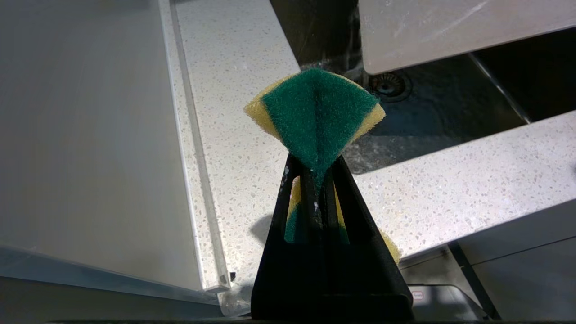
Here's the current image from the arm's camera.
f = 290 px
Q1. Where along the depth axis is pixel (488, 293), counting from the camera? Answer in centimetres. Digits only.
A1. 91.7

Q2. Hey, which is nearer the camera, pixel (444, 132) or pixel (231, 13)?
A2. pixel (231, 13)

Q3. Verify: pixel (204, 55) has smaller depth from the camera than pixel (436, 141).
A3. yes

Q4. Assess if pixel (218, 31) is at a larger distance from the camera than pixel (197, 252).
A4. yes

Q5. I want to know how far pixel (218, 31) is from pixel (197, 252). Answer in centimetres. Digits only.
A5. 35.6

